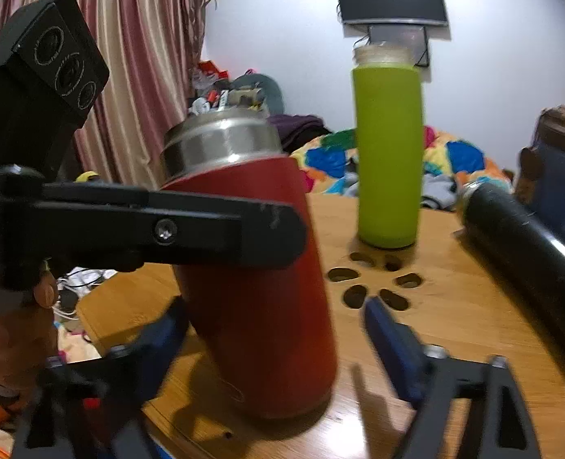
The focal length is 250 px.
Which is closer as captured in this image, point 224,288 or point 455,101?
point 224,288

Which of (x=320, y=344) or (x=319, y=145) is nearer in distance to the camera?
(x=320, y=344)

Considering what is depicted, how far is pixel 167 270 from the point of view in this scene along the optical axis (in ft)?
0.782

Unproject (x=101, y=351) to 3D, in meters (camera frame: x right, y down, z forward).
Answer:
(-0.145, 0.098, 0.147)

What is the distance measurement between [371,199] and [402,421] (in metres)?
0.178

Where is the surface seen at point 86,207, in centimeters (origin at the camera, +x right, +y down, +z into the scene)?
(-3.6, -0.4, 3.6)

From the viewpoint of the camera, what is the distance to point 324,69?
5.327 ft

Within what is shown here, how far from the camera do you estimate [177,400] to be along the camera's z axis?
0.116m

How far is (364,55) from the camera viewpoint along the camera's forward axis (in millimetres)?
163

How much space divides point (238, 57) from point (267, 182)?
2.385 meters

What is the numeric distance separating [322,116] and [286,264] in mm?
2010

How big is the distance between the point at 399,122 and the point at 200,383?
23.2 centimetres

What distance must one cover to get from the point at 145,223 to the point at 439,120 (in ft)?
6.303

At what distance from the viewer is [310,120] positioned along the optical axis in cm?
100.2

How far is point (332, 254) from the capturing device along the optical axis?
232 millimetres

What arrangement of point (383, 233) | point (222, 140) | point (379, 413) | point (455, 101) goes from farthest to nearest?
point (455, 101)
point (383, 233)
point (379, 413)
point (222, 140)

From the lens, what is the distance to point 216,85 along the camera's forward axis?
6.286ft

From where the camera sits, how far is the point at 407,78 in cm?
15.2

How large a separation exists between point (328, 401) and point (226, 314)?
0.277ft

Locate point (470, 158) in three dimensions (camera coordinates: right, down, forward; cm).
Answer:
(65.3, -25.0, 67.2)

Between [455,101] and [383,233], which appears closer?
[383,233]

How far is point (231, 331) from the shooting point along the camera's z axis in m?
0.080

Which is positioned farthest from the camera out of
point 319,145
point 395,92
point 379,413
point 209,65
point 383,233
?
point 209,65
